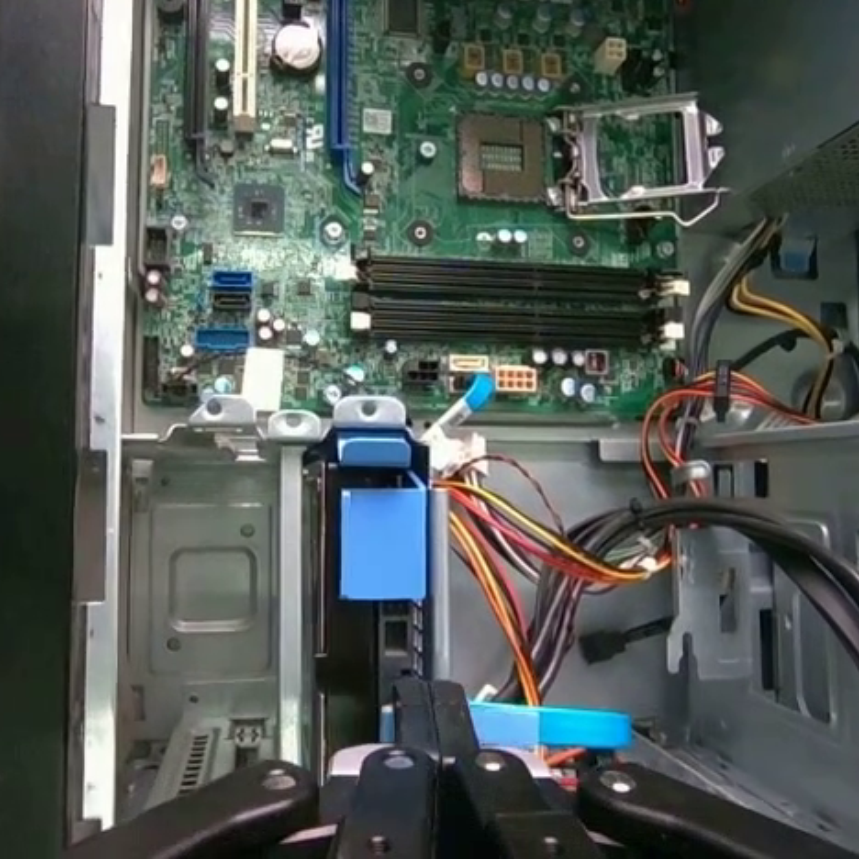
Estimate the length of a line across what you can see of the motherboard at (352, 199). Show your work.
True size ≈ 23.3 cm
Endpoints: (145, 199), (665, 199)
Size in pixels = 665 − 145 = 520 px
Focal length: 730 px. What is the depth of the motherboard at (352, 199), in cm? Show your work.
Distance from the camera = focal length × true size / size in pixels = 730 × 23.3 / 520 = 32.7 cm
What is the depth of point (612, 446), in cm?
33.9
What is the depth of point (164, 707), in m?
0.307
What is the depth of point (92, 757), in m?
0.149
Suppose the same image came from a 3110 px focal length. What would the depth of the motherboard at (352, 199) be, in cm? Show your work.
Distance from the camera = focal length × true size / size in pixels = 3110 × 23.3 / 520 = 139.4 cm
